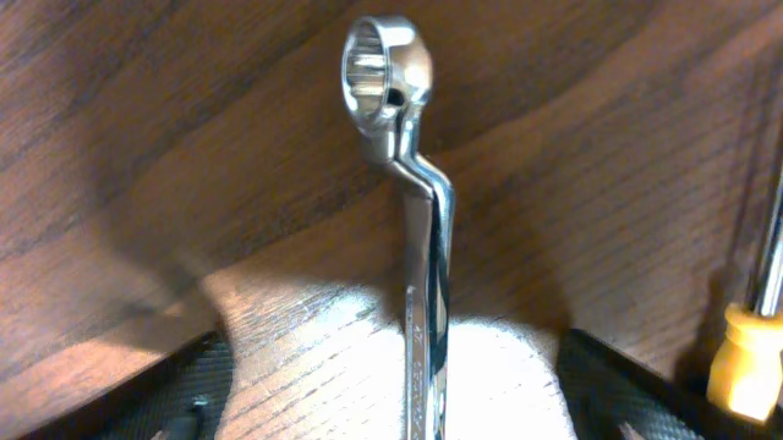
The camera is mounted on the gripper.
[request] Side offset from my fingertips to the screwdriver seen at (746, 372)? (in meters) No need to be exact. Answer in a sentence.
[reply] The side-to-side move that centers the gripper on the screwdriver seen at (746, 372) is 0.08 m right.
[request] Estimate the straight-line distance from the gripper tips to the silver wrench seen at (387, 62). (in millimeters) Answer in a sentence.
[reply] The silver wrench seen at (387, 62) sits 67 mm from the gripper's fingertips.
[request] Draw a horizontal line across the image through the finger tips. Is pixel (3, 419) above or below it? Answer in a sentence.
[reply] In the image, pixel (3, 419) is below the finger tips.
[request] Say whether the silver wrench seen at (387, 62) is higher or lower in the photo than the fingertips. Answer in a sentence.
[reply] The silver wrench seen at (387, 62) is higher in the photo.
